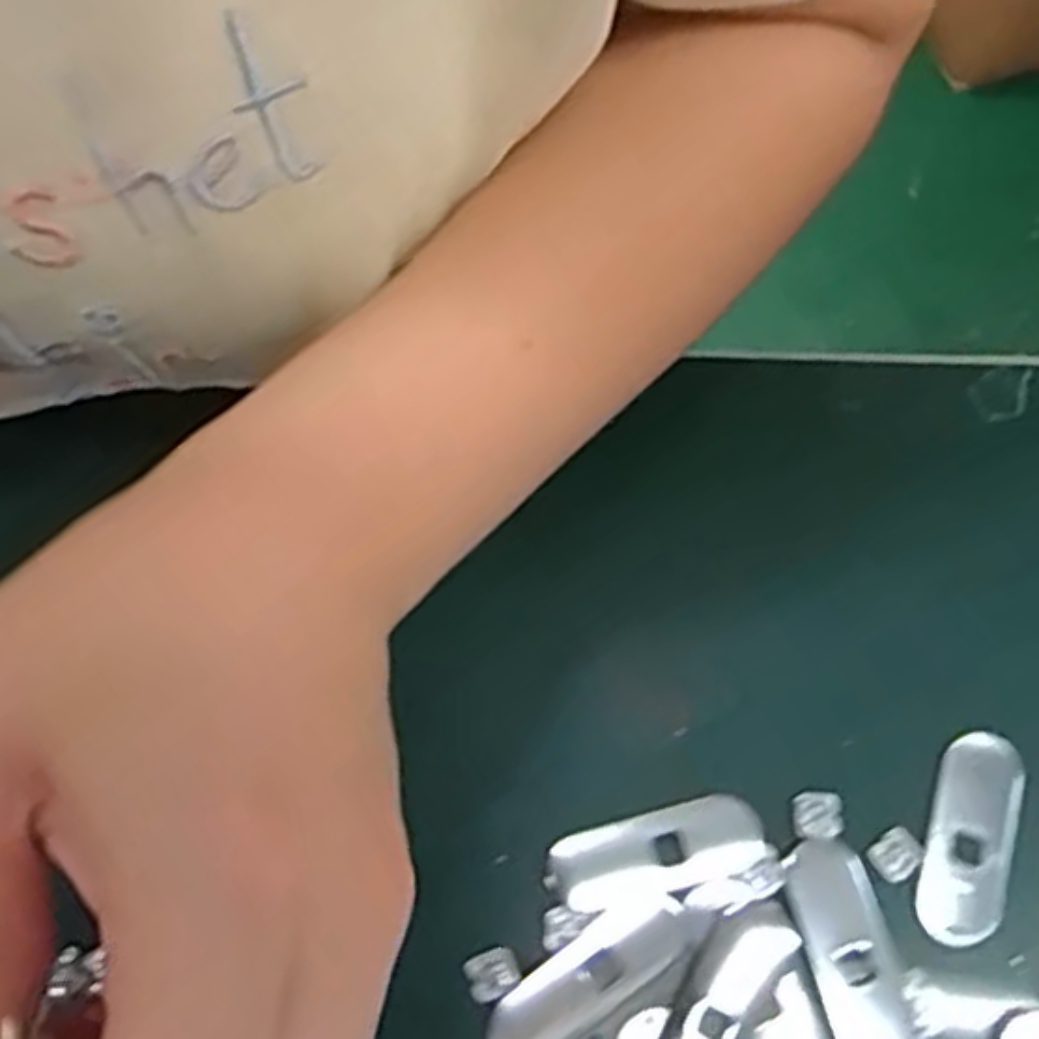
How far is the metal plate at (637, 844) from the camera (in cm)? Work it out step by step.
Edge pixels: (547, 884), (762, 823)
True span ≈ 5.4 cm
Apparent span = sqrt((762 - 547)^2 + (884 - 823)^2) = 223 px
Focal length ≈ 1110 px
Depth = focal length * true span / apparent span = 1110 * 5.4 / 223 = 26.9 cm
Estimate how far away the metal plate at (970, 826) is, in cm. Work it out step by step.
Edge pixels: (986, 731), (950, 947)
True span ≈ 5.3 cm
Apparent span = sqrt((986 - 950)^2 + (947 - 731)^2) = 219 px
Depth = focal length * true span / apparent span = 1110 * 5.3 / 219 = 26.9 cm
